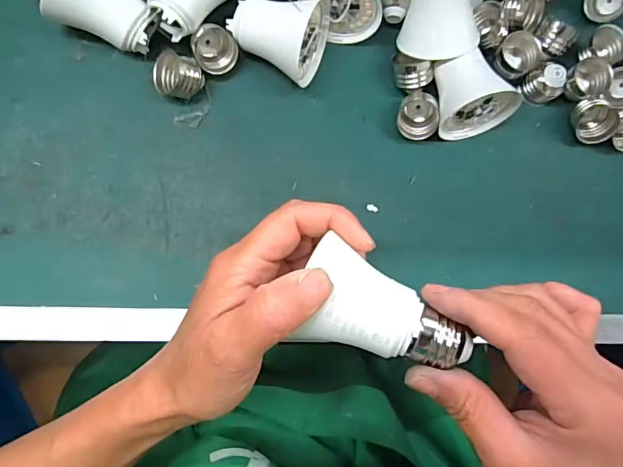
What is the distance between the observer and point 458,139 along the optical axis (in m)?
0.32

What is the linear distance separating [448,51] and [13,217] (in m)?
0.29

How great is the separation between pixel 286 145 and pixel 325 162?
29 mm

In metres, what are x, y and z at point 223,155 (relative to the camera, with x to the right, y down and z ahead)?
(-0.058, -0.051, 0.307)

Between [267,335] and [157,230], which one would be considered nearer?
[267,335]

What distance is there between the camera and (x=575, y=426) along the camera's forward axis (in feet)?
0.57

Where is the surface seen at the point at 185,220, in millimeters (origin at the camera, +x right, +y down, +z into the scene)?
(-82, -8, 302)

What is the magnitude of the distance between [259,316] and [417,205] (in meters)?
0.18

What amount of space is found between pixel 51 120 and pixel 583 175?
0.36 m

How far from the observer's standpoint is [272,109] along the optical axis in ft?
1.02

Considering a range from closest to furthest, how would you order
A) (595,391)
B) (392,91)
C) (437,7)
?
(595,391) < (437,7) < (392,91)

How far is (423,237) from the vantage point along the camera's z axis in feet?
1.04

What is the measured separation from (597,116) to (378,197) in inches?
6.50

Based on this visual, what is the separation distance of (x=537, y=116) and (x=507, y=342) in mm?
214

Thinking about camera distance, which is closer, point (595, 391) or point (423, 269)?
point (595, 391)

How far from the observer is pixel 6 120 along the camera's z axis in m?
0.29

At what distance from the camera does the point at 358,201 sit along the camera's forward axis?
31.4 cm

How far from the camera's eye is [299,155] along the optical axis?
0.31 meters

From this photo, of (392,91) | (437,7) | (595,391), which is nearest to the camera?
(595,391)

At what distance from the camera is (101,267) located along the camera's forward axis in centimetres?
29.2

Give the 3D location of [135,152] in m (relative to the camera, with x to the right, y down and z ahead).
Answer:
(-0.113, -0.052, 0.301)

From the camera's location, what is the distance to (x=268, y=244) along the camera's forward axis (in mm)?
210
